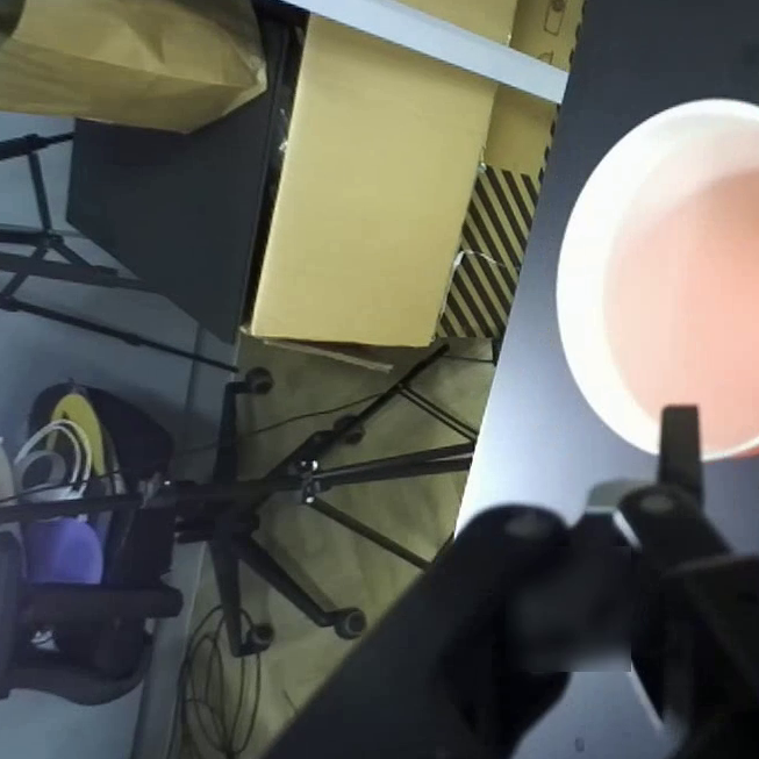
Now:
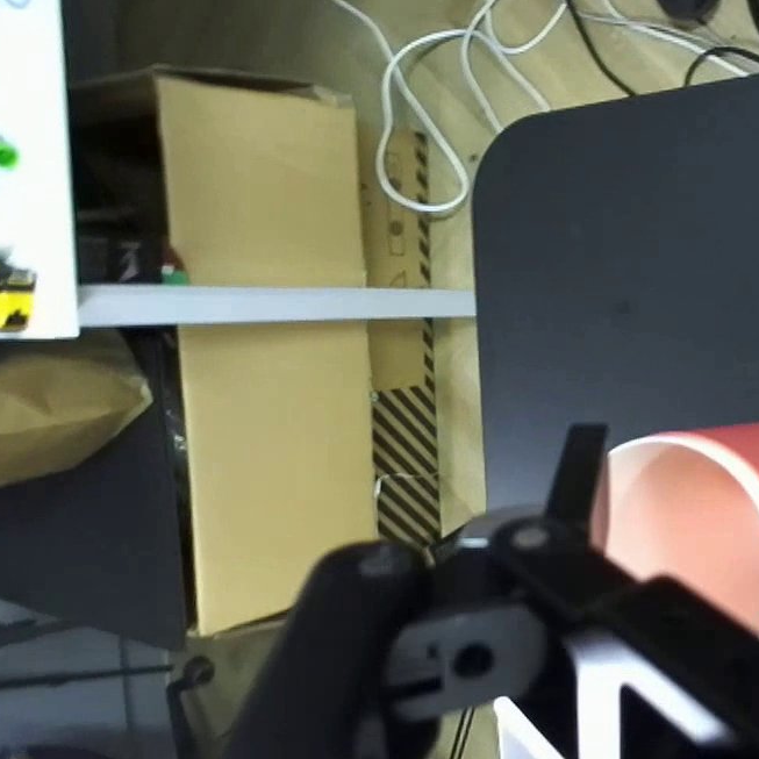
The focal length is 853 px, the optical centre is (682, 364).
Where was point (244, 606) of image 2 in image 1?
[300, 325]
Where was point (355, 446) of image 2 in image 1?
[448, 210]
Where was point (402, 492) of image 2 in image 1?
[481, 274]
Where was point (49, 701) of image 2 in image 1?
[122, 357]
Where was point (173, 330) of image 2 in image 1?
[305, 21]
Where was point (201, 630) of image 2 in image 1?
[253, 330]
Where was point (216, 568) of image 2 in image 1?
[282, 277]
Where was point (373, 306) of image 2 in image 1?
[509, 68]
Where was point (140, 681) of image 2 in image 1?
[205, 370]
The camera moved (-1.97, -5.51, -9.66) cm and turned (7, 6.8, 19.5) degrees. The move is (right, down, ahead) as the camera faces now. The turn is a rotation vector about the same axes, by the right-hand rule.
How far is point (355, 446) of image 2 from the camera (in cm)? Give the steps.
In image 1: (448, 210)
Lens distortion: small
Without the rotation = (448, 210) rotated by (-7, -6.8, -19.5) degrees = (317, 417)
Parallax in x = 317 - 355 = -38 px
Pixels from centre = 317 - 682 = -365 px
Depth = (focal length * move right - pixels from centre * move ahead) / parallax = (853 * (-1.97) - (-365) * (-9.66)) / (-38) = (-1680.41 - 3525.9) / (-38) = -5206.31 / (-38) = 137.0 cm
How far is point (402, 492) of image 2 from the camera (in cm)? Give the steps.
In image 1: (481, 274)
Lens distortion: small
Without the rotation = (481, 274) rotated by (-7, -6.8, -19.5) degrees = (371, 468)
Parallax in x = 371 - 402 = -31 px
Pixels from centre = 371 - 682 = -311 px
Depth = (focal length * move right - pixels from centre * move ahead) / parallax = (853 * (-1.97) - (-311) * (-9.66)) / (-31) = (-1680.41 - 3004.26) / (-31) = -4684.67 / (-31) = 151.1 cm
